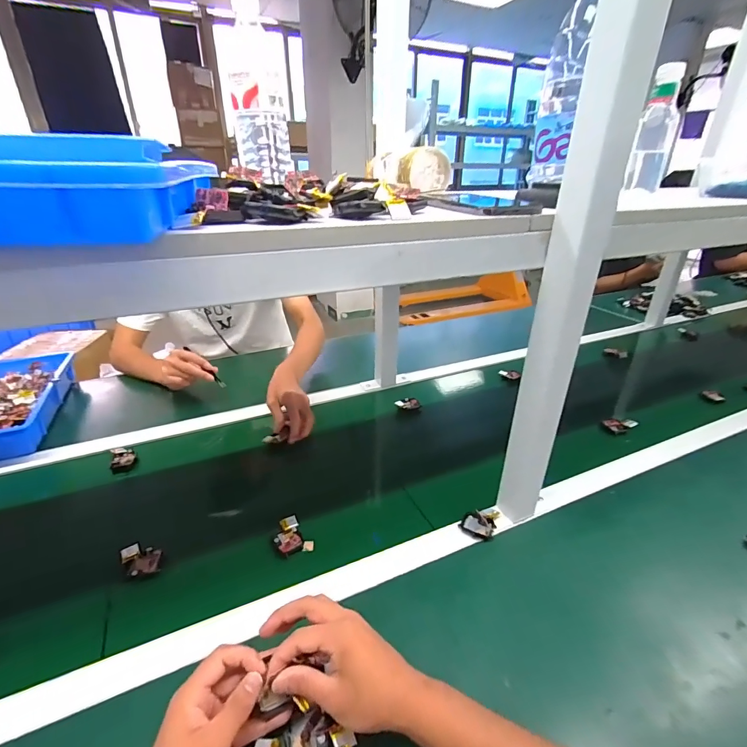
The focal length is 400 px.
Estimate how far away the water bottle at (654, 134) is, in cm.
73.8
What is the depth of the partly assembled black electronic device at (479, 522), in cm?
57.7
